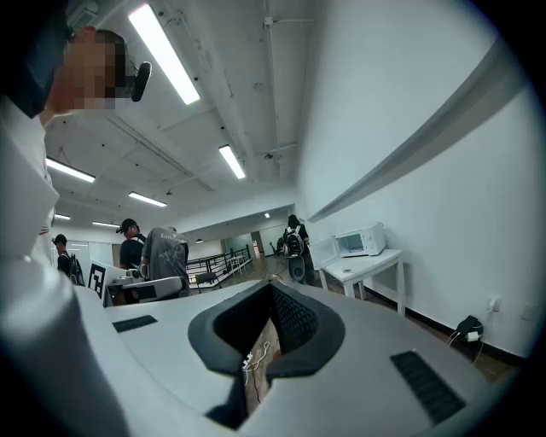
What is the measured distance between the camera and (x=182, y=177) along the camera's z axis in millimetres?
3489

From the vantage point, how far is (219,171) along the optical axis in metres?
3.569

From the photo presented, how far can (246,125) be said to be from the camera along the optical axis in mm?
2197

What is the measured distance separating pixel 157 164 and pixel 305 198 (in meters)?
4.113

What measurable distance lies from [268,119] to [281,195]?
246.6cm

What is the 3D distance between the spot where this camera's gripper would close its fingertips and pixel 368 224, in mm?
1697

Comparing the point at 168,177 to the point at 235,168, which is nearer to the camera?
the point at 235,168

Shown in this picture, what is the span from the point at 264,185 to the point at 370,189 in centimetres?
359.2

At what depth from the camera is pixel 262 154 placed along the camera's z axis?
9.200 feet

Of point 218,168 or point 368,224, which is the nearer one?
point 368,224

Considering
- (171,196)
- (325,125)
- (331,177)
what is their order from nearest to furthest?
(325,125)
(331,177)
(171,196)

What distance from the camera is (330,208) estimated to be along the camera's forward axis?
240.5 cm

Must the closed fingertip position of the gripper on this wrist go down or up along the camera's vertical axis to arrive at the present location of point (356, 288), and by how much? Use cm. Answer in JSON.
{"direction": "down", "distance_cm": 111.3}

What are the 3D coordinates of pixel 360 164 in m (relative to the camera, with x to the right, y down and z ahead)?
(0.816, -0.503, 1.025)

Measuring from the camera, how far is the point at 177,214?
4.370 metres

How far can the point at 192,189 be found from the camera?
13.899ft

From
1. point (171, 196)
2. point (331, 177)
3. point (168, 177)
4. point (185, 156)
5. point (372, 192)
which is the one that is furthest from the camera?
point (171, 196)

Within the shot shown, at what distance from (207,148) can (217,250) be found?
4145 mm

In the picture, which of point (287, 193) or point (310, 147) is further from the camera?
point (287, 193)

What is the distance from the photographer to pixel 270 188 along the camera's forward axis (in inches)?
172.10

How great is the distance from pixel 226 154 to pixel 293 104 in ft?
4.881

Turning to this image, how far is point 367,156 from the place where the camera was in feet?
2.967

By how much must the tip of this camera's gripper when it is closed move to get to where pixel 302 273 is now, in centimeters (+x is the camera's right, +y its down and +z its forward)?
(52.7, 93.8, 206.1)

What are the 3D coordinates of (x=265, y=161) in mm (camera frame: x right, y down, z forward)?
(-211, -1590, 3472)

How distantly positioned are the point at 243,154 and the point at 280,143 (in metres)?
0.917

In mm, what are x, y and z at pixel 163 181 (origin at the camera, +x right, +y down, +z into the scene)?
(-3546, -1184, 3350)

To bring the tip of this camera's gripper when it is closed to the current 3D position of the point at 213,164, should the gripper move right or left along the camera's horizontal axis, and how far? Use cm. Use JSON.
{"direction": "left", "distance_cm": 163.3}
